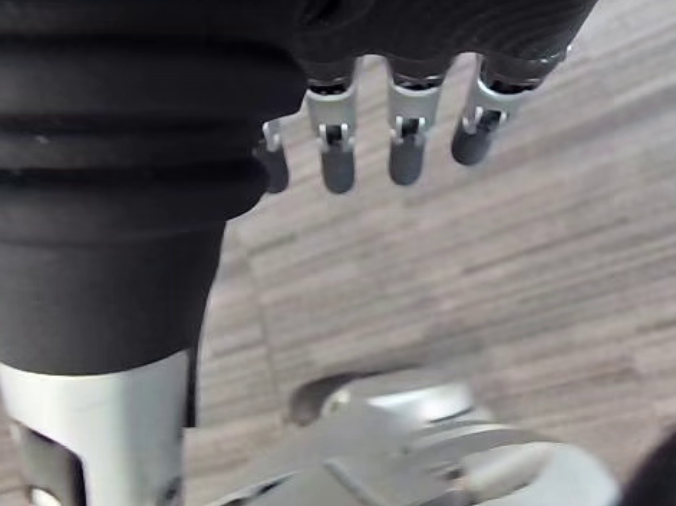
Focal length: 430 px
point column 35, row 404 depth value (centimetres): 6.2
camera depth of point column 622, row 162 (centimetres): 51.7
foreground pick, point column 228, row 245 vs point column 111, row 327: point column 111, row 327
direct distance point column 111, row 327–point column 408, row 158 (centimetres): 14.2
